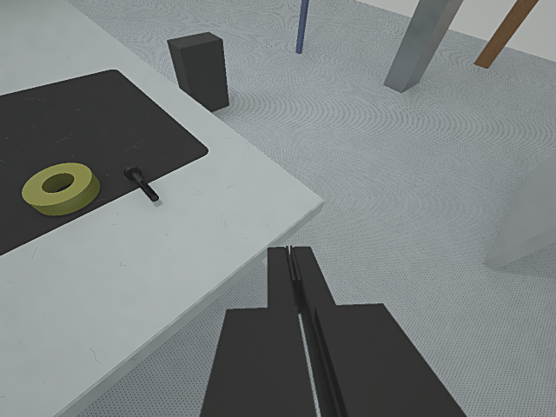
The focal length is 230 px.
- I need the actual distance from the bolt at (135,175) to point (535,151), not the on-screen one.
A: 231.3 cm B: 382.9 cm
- A
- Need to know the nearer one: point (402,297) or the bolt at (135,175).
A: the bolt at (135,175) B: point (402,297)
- A
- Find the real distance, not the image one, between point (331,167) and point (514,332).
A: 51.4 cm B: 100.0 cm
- B
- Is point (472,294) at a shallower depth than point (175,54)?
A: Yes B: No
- A
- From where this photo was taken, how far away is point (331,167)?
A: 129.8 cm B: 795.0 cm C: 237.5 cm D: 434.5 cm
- A
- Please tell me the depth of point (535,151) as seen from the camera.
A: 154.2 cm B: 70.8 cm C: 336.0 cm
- A
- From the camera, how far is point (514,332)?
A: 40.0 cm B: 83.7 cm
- B
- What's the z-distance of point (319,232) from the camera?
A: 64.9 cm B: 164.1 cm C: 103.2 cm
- C
